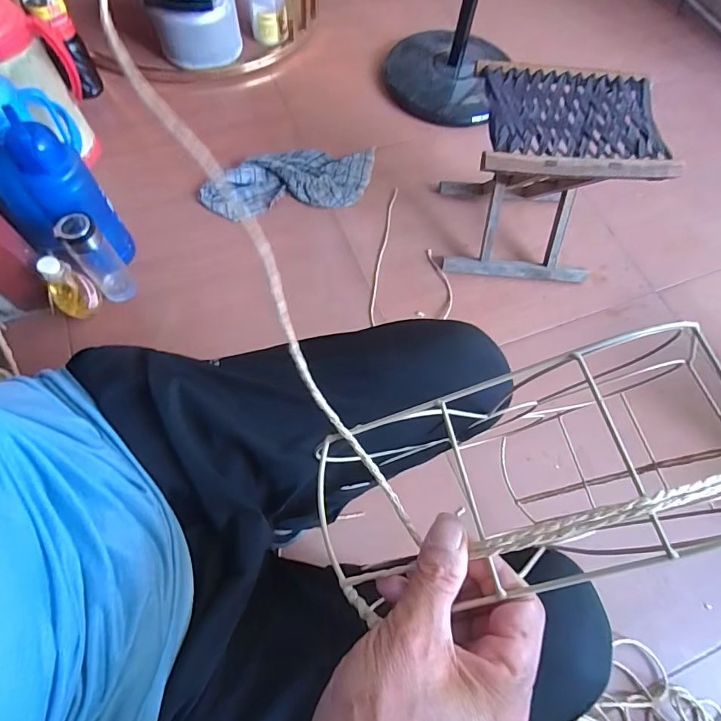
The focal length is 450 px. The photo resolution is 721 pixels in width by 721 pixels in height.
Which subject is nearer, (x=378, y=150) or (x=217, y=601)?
(x=217, y=601)

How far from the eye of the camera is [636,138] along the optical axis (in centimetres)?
73.6

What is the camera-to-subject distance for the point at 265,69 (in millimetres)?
1194

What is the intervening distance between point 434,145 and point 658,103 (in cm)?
77.4

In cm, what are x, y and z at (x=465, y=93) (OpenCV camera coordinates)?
(29.6, -75.3, 126.2)

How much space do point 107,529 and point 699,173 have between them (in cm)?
155.8

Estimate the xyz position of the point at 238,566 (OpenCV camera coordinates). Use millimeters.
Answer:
(-91, 154, 335)

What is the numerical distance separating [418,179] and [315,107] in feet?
1.302

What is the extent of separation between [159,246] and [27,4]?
540 mm

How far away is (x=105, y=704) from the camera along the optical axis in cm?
25.6

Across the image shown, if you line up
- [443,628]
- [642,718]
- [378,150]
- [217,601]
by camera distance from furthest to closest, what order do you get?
1. [378,150]
2. [642,718]
3. [217,601]
4. [443,628]

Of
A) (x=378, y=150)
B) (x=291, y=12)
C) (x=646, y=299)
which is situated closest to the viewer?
(x=646, y=299)

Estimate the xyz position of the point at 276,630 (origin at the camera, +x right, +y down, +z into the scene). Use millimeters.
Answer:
(-61, 195, 323)

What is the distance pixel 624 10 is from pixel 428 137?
3.057ft

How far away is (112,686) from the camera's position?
0.259 meters

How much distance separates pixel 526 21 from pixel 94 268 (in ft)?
5.188

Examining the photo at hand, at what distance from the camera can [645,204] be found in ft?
3.626

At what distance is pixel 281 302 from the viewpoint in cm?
30.6

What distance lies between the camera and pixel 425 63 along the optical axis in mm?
1180

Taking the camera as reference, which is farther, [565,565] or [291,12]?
[291,12]

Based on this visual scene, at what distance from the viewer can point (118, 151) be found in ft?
3.440

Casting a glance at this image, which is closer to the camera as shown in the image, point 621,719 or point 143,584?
point 143,584

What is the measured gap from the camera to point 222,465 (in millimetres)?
352
